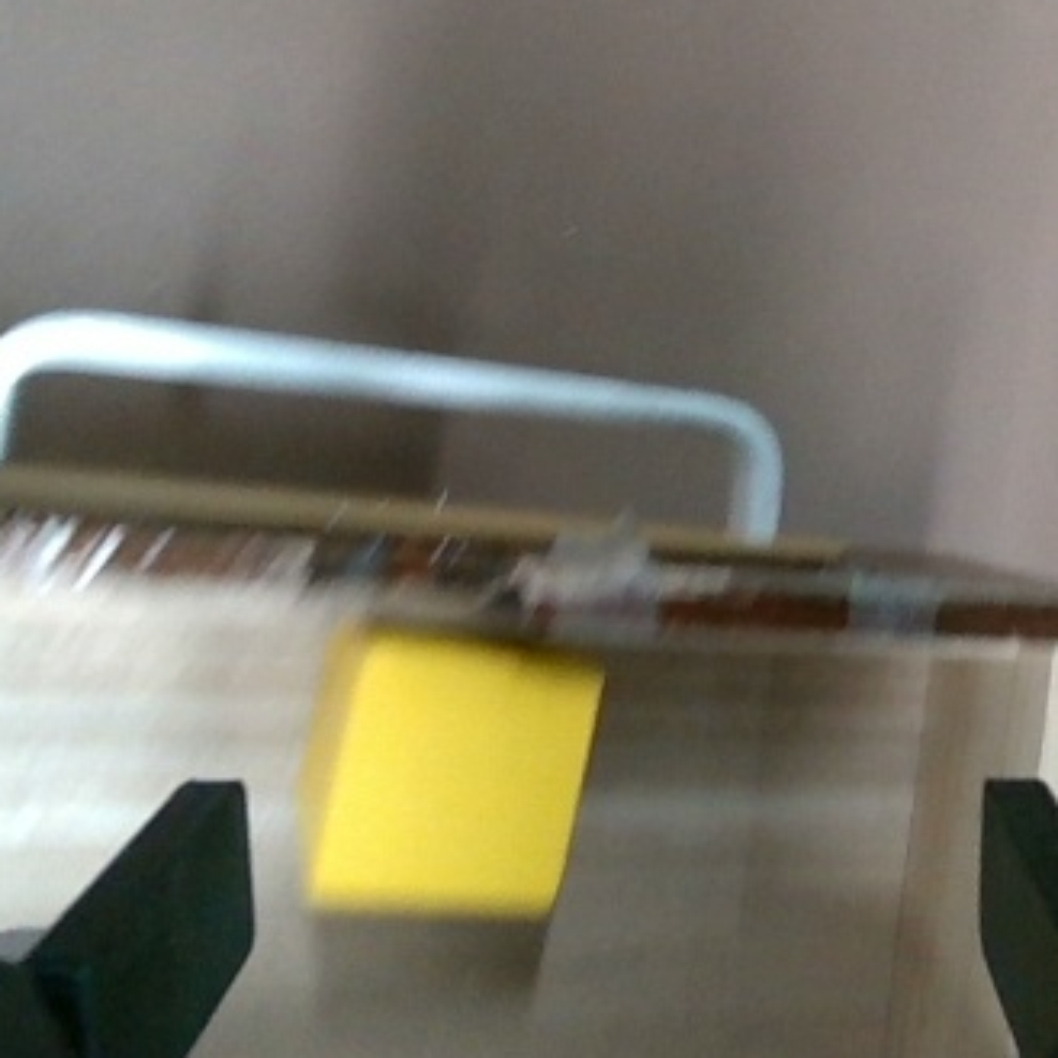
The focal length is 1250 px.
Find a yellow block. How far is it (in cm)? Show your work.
Position in the image: (451, 744)
Edge pixels: (307, 757), (577, 802)
Size in the image = sqrt((577 - 307)^2 + (802 - 757)^2) = 274 px
Actual size: about 5.6 cm
Distance = focal length * actual size / size in the image = 1250 * 5.6 / 274 = 25.5 cm
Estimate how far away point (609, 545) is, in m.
0.251
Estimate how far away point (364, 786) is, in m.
0.241
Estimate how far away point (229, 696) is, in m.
0.269
